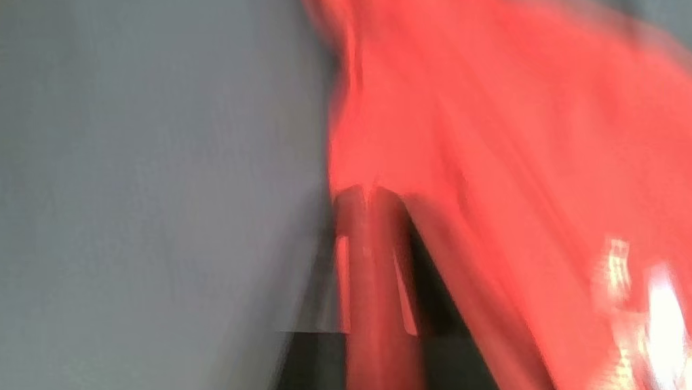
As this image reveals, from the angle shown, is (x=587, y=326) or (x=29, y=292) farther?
(x=587, y=326)

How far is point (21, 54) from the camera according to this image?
18.8cm

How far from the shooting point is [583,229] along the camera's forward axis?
0.763 ft

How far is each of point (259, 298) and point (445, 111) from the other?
0.126m

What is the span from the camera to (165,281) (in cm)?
19.8

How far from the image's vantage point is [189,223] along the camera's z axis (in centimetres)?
20.0

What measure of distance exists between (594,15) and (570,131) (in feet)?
0.226

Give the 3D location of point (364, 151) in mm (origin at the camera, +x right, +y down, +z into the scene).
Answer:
(8, -20, 203)

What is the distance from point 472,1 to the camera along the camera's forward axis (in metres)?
0.216

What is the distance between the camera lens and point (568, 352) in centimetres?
22.6

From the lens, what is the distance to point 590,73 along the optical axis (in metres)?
0.232

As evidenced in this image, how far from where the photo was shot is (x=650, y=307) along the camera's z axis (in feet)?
0.786

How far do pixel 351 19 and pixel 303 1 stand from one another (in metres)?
0.025

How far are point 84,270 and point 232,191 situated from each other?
2.90 inches

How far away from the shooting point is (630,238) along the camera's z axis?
23.8 centimetres

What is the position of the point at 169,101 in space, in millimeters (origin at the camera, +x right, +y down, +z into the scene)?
(-80, -42, 197)

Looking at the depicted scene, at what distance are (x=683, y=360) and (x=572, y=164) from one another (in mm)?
121

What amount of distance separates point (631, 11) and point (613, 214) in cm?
11.6

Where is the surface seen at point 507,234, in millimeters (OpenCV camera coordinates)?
(79, 20, 219)
